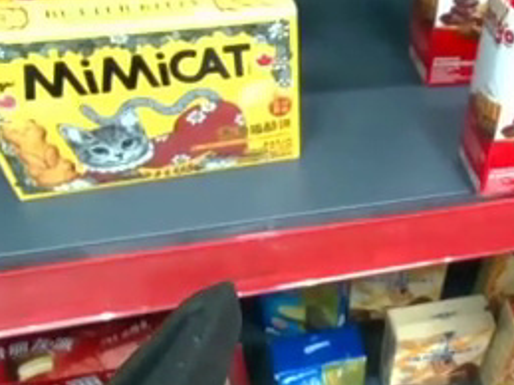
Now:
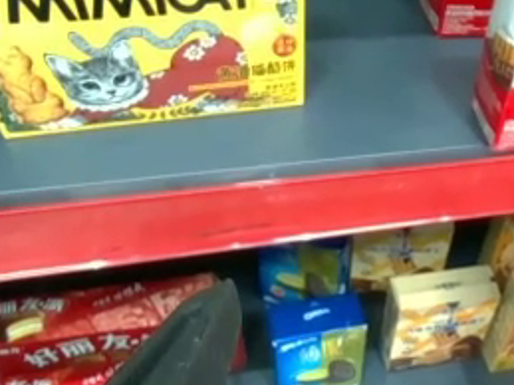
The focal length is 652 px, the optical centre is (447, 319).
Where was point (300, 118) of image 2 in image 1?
[297, 170]
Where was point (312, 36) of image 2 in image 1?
[307, 93]
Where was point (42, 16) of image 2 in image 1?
[56, 93]
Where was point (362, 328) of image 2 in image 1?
[361, 359]
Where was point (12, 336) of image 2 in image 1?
[24, 375]
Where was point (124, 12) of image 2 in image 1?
[130, 85]
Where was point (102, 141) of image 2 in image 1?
[110, 199]
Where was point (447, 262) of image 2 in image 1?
[443, 292]
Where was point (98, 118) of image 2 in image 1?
[107, 178]
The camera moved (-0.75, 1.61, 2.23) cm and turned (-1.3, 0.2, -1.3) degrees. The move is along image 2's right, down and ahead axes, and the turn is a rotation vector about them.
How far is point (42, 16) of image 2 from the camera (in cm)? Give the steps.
Match in image 1: (56, 93)
Lens distortion: small
Corrected for the turn = (56, 93) rotated by (1.3, -0.2, 1.3) degrees = (55, 67)
Shift in y = 67 - 16 = 51 px
Pixels from centre = 67 - 319 = -252 px
Depth = (focal length * move down - pixels from centre * move ahead) / shift = (652 * 1.61 - (-252) * 2.23) / 51 = (1049.72 - (-561.96)) / 51 = 1611.68 / 51 = 31.6 cm
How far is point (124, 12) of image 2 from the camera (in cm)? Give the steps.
Match in image 1: (130, 85)
Lens distortion: small
Corrected for the turn = (130, 85) rotated by (1.3, -0.2, 1.3) degrees = (130, 60)
Shift in y = 60 - 12 = 48 px
Pixels from centre = 60 - 319 = -259 px
Depth = (focal length * move down - pixels from centre * move ahead) / shift = (652 * 1.61 - (-259) * 2.23) / 48 = (1049.72 - (-577.57)) / 48 = 1627.29 / 48 = 33.9 cm
